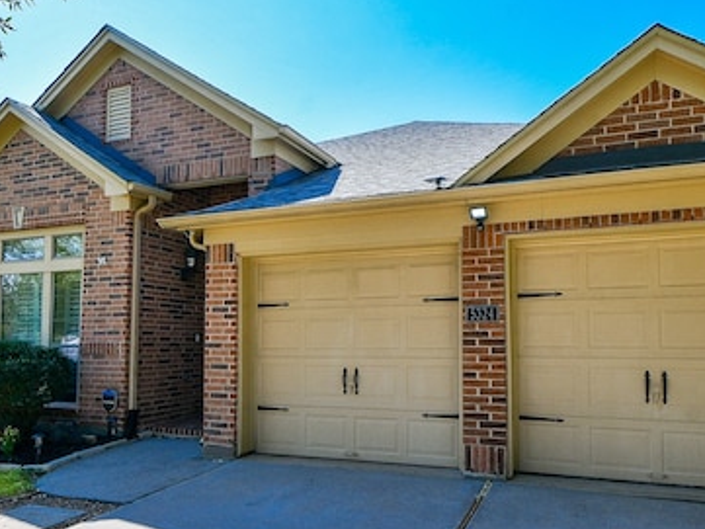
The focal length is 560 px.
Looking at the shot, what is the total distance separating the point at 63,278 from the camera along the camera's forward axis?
909cm

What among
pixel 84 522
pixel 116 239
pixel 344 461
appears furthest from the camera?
pixel 116 239

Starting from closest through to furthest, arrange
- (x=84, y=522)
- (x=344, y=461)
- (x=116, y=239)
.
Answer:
(x=84, y=522) → (x=344, y=461) → (x=116, y=239)

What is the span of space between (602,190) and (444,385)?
2602mm

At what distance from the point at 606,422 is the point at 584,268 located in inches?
62.2

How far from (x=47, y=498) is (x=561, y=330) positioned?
216 inches

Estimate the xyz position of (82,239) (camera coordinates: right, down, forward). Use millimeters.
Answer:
(-4162, -361, 9008)

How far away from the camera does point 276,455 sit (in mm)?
6867

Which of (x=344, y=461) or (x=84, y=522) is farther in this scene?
(x=344, y=461)

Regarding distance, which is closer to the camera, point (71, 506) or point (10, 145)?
point (71, 506)

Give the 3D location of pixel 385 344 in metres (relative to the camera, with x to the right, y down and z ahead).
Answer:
(0.40, 0.95, 6.45)

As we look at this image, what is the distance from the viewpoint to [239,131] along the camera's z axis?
911 centimetres

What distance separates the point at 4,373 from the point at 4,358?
0.42 m

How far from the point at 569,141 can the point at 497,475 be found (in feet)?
11.7

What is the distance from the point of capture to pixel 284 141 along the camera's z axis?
883 centimetres

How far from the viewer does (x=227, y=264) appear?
7238 millimetres

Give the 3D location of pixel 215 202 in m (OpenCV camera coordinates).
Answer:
(-2.40, -1.08, 10.24)

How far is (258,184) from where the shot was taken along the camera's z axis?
28.7 feet

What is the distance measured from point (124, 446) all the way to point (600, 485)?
617cm

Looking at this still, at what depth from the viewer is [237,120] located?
359 inches

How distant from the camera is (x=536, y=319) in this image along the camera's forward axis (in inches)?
228

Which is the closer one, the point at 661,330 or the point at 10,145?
the point at 661,330

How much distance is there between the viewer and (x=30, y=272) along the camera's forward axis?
9350 mm
